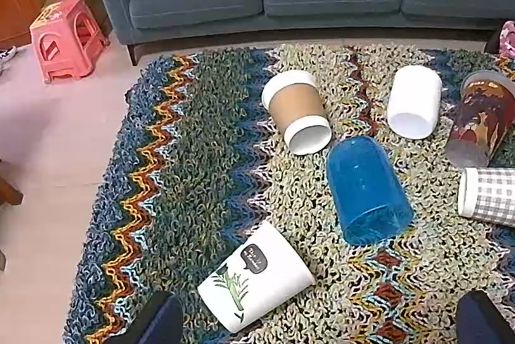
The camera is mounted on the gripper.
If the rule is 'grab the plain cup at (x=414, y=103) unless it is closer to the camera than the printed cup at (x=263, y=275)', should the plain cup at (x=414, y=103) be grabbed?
Yes.
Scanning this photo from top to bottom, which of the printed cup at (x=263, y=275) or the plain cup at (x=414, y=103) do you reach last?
The printed cup.
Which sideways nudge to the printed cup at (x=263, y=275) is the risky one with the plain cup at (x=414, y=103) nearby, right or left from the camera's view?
Right.
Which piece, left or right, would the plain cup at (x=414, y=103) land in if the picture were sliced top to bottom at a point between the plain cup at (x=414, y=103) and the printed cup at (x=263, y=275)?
Right.
